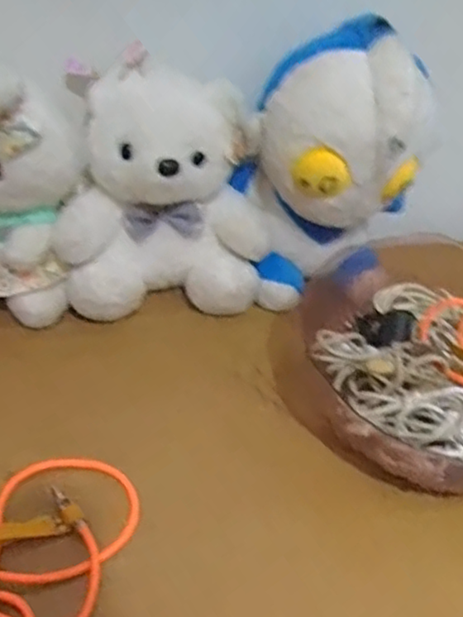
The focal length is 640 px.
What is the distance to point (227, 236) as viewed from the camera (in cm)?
57.0

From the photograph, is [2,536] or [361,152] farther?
[361,152]

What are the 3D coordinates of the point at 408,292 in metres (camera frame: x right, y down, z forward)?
(0.160, -0.014, 0.568)

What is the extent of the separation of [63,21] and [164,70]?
0.084m

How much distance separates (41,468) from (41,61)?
35.1cm

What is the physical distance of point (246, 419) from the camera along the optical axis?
52.0 centimetres

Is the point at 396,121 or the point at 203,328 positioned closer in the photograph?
the point at 396,121

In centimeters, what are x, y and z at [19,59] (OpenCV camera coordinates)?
(-17.8, -20.9, 56.0)

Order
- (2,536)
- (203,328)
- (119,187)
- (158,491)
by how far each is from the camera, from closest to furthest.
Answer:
(2,536) → (158,491) → (119,187) → (203,328)

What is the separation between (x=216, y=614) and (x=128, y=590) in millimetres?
61

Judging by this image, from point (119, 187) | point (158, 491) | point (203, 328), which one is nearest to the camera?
point (158, 491)

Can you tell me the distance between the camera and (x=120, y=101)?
50.6cm

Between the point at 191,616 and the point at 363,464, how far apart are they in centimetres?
17.5

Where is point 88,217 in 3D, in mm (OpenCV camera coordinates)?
(-119, -76, 544)

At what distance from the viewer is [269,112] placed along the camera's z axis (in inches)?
20.56

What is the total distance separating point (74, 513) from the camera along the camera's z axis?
444 mm

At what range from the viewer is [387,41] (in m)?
0.483

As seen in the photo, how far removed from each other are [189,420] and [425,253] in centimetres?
28.1

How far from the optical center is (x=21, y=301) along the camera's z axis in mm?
556

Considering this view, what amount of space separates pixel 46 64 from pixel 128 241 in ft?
0.586

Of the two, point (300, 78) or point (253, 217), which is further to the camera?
point (253, 217)

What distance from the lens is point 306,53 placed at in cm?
50.1

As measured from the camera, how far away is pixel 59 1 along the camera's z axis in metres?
0.478
